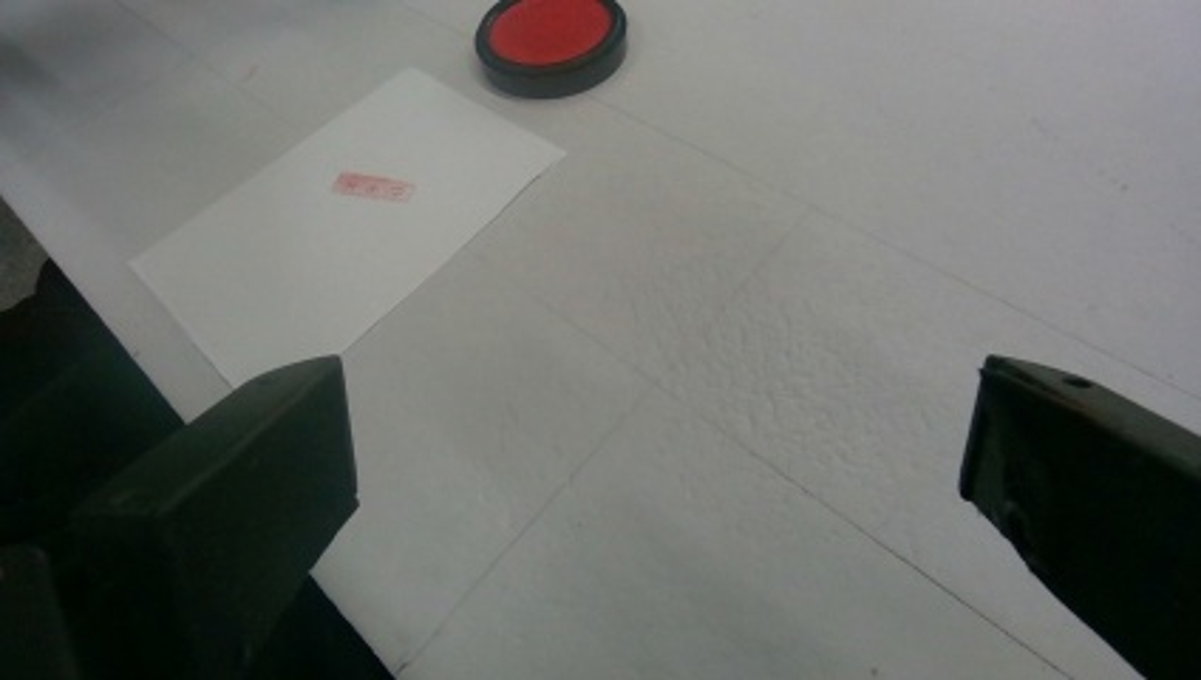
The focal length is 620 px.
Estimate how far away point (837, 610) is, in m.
0.16
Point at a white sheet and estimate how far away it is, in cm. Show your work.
Position in the image: (341, 225)
Edge pixels: (190, 339), (502, 119)
Size in pixels = sqrt((502 - 190)^2 + (339 - 119)^2) = 382 px
True size ≈ 14.9 cm
Distance from the camera = focal length * true size / size in pixels = 620 * 14.9 / 382 = 24.2 cm
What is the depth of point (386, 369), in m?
0.21
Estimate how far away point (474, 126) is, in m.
0.26
